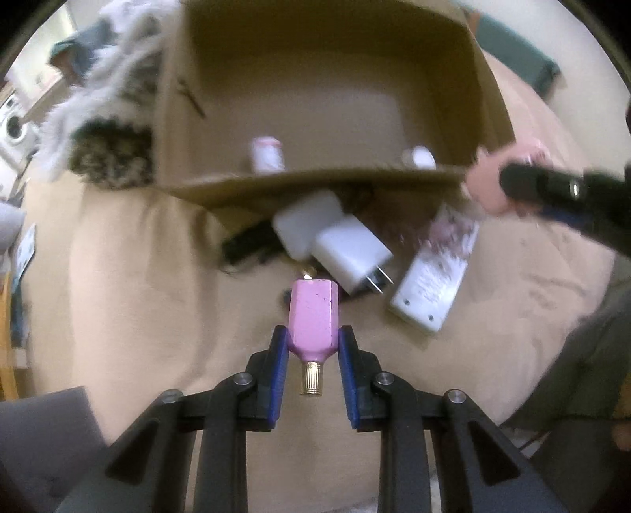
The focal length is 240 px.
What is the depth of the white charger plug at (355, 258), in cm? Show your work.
Real size ≈ 5.3 cm
Edge pixels: (328, 228), (376, 281)
Size in the image = √((376 - 328)² + (281 - 228)²) = 72 px
Distance from the camera = focal length × real size / size in the image = 240 × 5.3 / 72 = 17.7 cm
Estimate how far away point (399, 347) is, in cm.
17.5
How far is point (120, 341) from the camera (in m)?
0.161
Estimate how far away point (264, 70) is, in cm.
19.6
